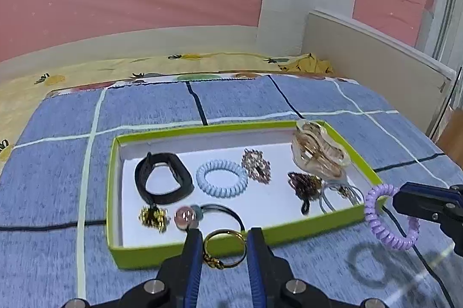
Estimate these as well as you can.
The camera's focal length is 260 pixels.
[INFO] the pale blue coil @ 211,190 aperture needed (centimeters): 5.4
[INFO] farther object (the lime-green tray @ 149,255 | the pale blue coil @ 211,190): pale blue coil
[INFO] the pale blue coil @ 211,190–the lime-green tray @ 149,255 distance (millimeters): 100
